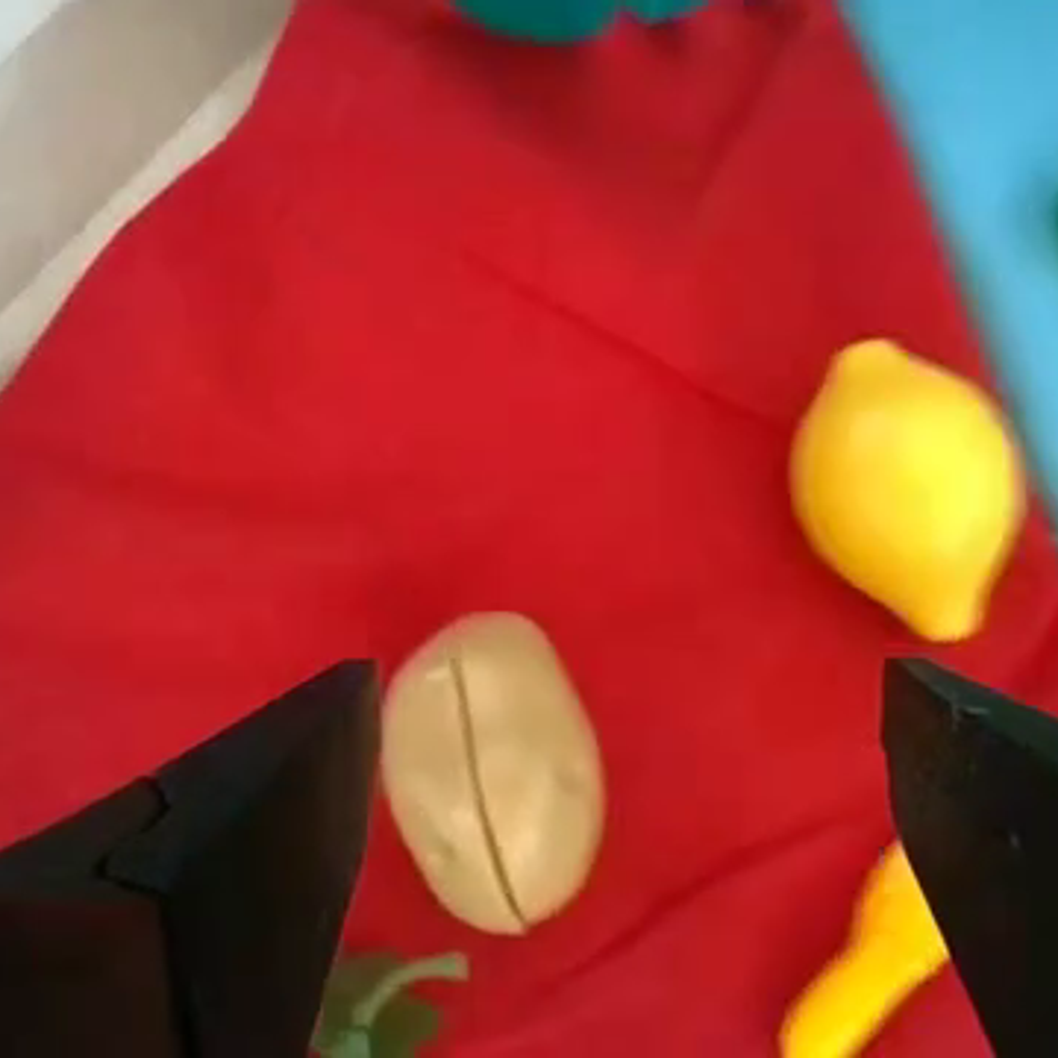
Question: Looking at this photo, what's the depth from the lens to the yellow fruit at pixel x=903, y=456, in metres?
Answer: 0.185 m.

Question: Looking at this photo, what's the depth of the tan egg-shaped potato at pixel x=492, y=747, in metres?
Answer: 0.159 m.

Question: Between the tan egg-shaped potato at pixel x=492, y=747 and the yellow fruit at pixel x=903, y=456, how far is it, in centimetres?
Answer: 9.8 cm.

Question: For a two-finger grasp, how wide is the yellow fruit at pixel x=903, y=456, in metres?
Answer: 0.046 m.

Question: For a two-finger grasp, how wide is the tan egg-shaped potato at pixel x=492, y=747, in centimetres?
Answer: 3.7 cm.

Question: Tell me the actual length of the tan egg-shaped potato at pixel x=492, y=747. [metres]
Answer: 0.052 m.

